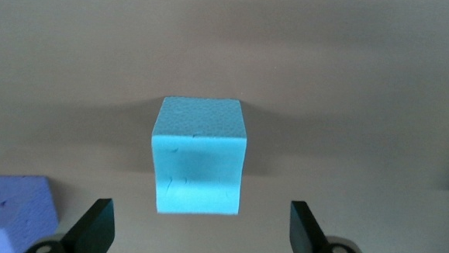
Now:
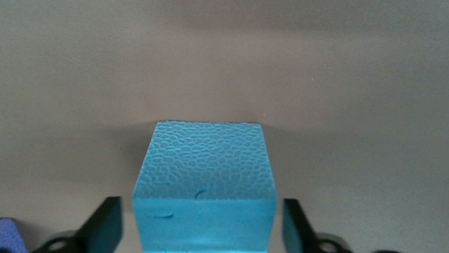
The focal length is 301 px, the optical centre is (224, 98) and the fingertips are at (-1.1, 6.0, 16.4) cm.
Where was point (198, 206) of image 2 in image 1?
[194, 143]
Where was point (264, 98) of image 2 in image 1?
[241, 81]
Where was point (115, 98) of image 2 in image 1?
[135, 78]
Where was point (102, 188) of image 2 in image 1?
[119, 150]
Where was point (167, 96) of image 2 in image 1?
[172, 77]
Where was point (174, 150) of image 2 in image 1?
[177, 112]
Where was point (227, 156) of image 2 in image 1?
[214, 116]
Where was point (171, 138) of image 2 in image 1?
[175, 106]
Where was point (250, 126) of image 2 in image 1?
[232, 101]
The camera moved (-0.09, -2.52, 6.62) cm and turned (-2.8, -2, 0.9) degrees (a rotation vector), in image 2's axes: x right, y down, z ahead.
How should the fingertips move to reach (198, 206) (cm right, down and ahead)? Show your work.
Same point in image 1: (194, 143)
Lens distortion: small
Corrected for the turn = (194, 143) rotated by (2.8, 2, -0.9) degrees = (205, 128)
Disparity in y = 128 - 206 = -78 px
Pixels from centre = 128 - 98 = 30 px
Depth = (focal length * move down - pixels from centre * move ahead) / disparity = (301 * (-2.52) - 30 * 6.62) / (-78) = (-758.52 - 198.6) / (-78) = -957.12 / (-78) = 12.3 cm
Right of the camera = (x - centre x) * depth / focal length = (198 - 224) * 12.3 / 301 = -1.1 cm
Down from the camera = (y - centre y) * depth / focal length = (206 - 98) * 12.3 / 301 = 4.4 cm
Offset = (right, down, depth) - fingertips = (-1.1, 4.4, 12.3) - (-1.1, 6.0, 16.4) = (0.0, -1.6, -4.1) cm
Between the fingers? no
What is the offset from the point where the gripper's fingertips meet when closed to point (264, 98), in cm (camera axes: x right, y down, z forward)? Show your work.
Same point in image 1: (241, 81)
Lens distortion: small
Corrected for the turn = (241, 81) rotated by (2.8, 2, -0.9) degrees = (251, 66)
Disparity in y = 66 - 98 = -32 px
Pixels from centre = 66 - 98 = -32 px
Depth = (focal length * move down - pixels from centre * move ahead) / disparity = (301 * (-2.52) - (-32) * 6.62) / (-32) = (-758.52 - (-211.84)) / (-32) = -546.68 / (-32) = 17.1 cm
Right of the camera = (x - centre x) * depth / focal length = (264 - 224) * 17.1 / 301 = 2.3 cm
Down from the camera = (y - centre y) * depth / focal length = (98 - 98) * 17.1 / 301 = 0.0 cm
Offset = (right, down, depth) - fingertips = (2.3, 0.0, 17.1) - (-1.1, 6.0, 16.4) = (3.4, -6.0, 0.7) cm
Between the fingers? no
